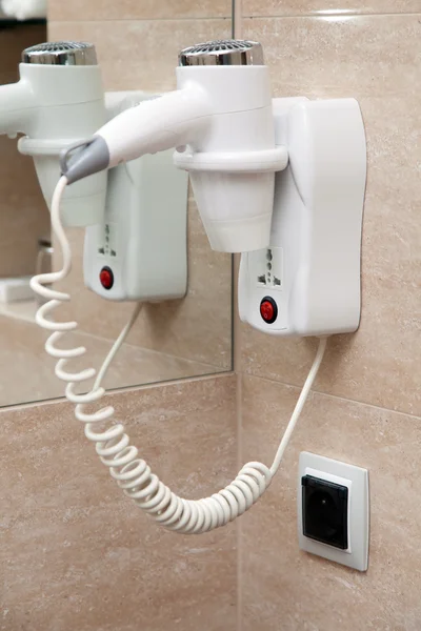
(1) Which is bigger in real life, the wall-mounted dryer holder at (311, 224) or the black socket insert?
A: the wall-mounted dryer holder
B: the black socket insert
Solution: A
